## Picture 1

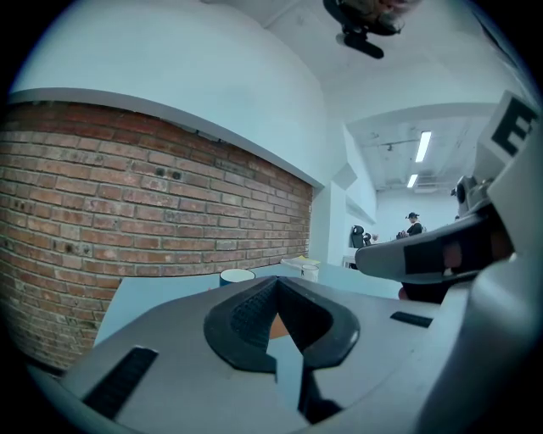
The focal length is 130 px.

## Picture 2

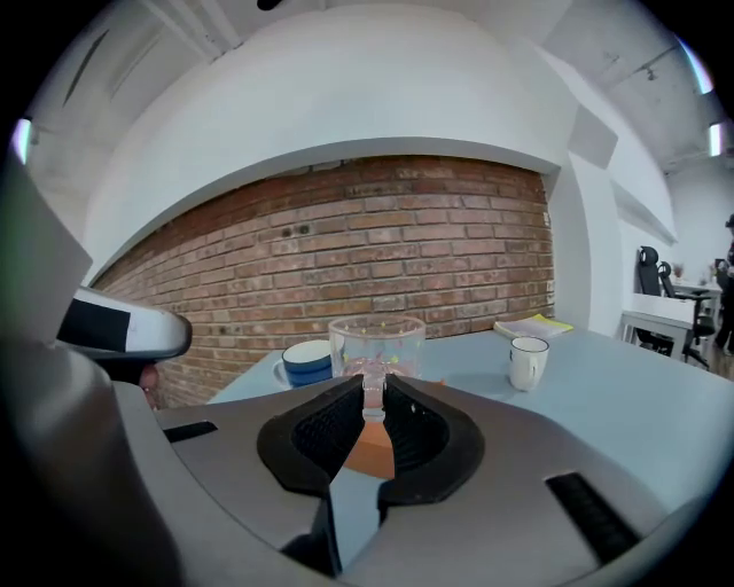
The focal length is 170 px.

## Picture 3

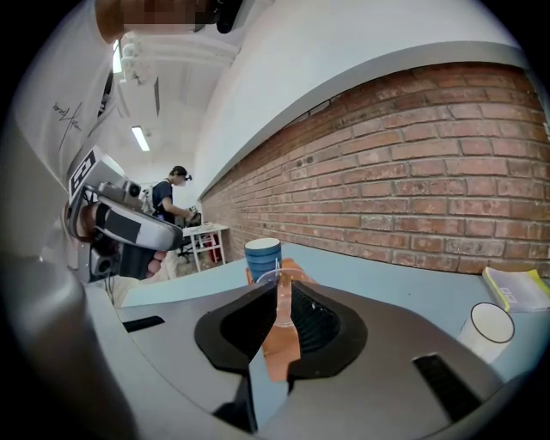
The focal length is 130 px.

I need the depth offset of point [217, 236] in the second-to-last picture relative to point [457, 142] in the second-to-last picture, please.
Roughly 6.1 in farther from the camera.
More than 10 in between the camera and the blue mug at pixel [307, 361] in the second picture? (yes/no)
No
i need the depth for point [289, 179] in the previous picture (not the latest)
21.6 in, roughly.
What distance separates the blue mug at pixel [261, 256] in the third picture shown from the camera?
Roughly 9.2 in from the viewpoint.
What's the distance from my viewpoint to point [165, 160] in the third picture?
Point [165, 160] in the third picture sits about 102.7 in away.
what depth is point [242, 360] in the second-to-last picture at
That's 24.6 in.
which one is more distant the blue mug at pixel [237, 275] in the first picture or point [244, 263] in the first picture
Farther: point [244, 263] in the first picture
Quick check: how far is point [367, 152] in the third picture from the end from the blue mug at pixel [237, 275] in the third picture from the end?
approx 145.5 in
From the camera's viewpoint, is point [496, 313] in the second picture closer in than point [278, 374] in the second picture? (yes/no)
No
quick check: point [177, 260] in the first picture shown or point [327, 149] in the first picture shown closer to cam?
Point [177, 260] in the first picture shown is nearer the lens.
